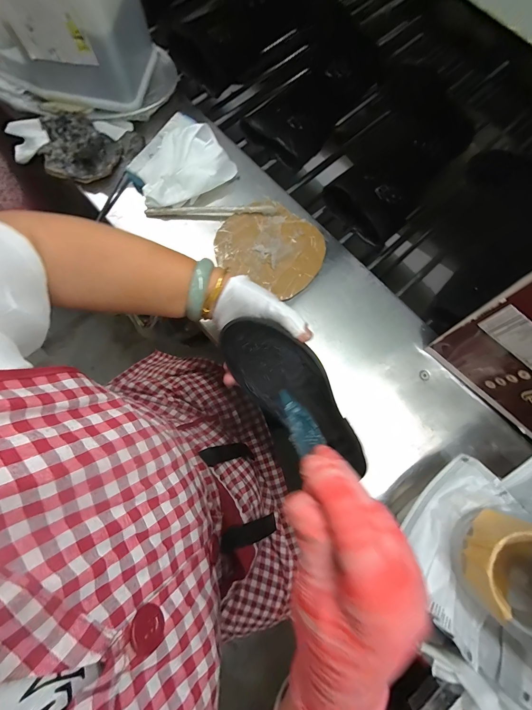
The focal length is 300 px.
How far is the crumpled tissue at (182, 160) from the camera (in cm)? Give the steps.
Opposite edges: (145, 203), (229, 157)
True size ≈ 14.6 cm
Apparent size = √((229 − 145)² + (203 − 157)²) = 96 px
Depth = focal length × true size ÷ apparent size = 300 × 14.6 ÷ 96 = 45.6 cm
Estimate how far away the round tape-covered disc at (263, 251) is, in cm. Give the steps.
Opposite edges: (224, 220), (316, 276)
True size ≈ 15.9 cm
Apparent size = √((316 − 224)² + (276 − 220)²) = 108 px
Depth = focal length × true size ÷ apparent size = 300 × 15.9 ÷ 108 = 44.2 cm
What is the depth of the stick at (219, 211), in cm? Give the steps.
Opposite edges: (145, 212), (278, 210)
True size ≈ 20.0 cm
Apparent size = √((278 − 145)² + (212 − 210)²) = 133 px
Depth = focal length × true size ÷ apparent size = 300 × 20.0 ÷ 133 = 45.1 cm
